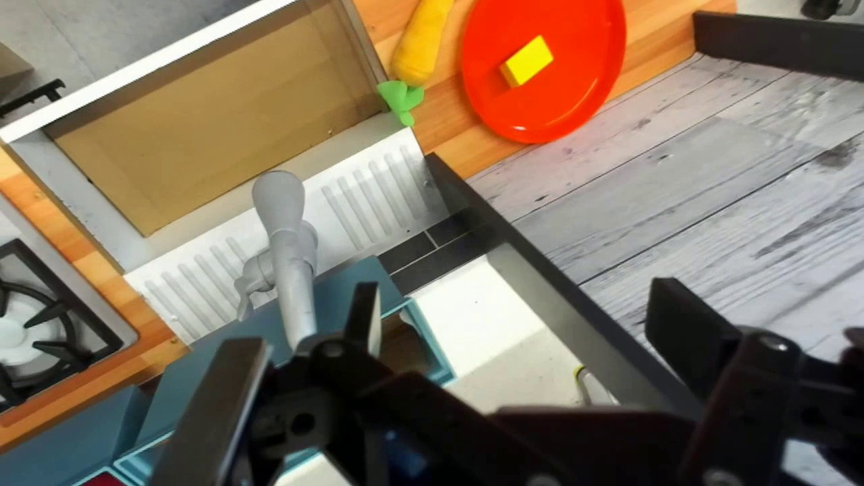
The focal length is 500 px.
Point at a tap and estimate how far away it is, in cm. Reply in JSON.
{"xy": [289, 260], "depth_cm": 31.1}
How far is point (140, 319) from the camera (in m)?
0.503
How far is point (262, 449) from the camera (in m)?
0.107
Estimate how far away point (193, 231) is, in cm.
50.6
